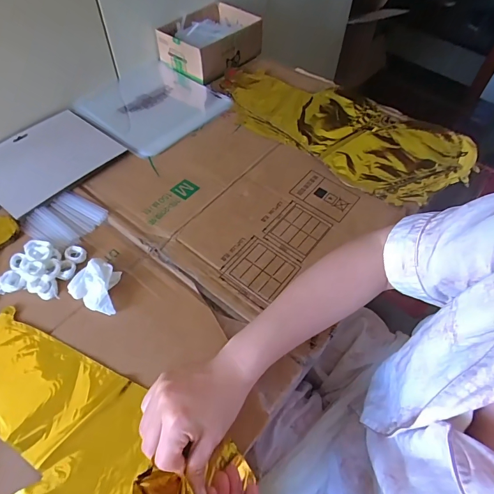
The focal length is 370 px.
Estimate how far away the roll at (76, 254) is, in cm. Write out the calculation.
Opposite edges: (64, 254), (87, 254)
True span ≈ 3.0 cm
Apparent span = 87 - 64 = 23 px
Distance = focal length * true span / apparent span = 370 * 3.0 / 23 = 48.3 cm
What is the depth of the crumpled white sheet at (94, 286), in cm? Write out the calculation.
Opposite edges: (70, 280), (115, 313)
True span ≈ 6.7 cm
Apparent span = sqrt((115 - 70)^2 + (313 - 280)^2) = 56 px
Distance = focal length * true span / apparent span = 370 * 6.7 / 56 = 44.3 cm
